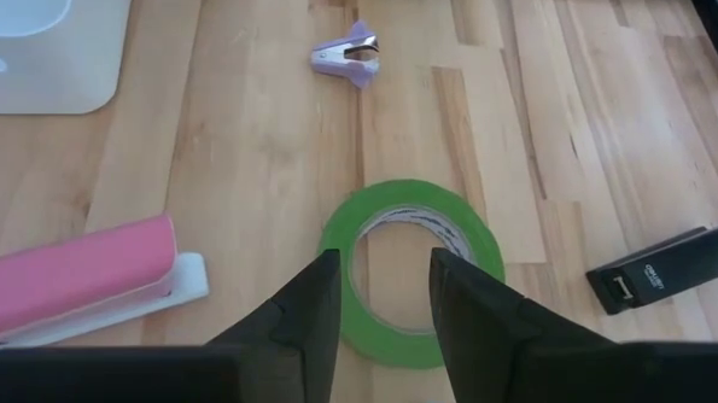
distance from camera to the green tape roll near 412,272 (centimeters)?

The depth is 27.2 centimetres.

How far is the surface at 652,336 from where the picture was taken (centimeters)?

It's about 28.3 centimetres away.

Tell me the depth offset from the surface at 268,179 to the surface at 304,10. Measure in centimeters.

Depth difference is 6.9 centimetres.

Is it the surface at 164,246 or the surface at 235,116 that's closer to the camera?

The surface at 164,246 is closer to the camera.

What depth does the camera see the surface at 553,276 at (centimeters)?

28.8 centimetres or so.

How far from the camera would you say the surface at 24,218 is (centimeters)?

Estimated at 24.4 centimetres.

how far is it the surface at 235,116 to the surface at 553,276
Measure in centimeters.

About 26.5 centimetres apart.

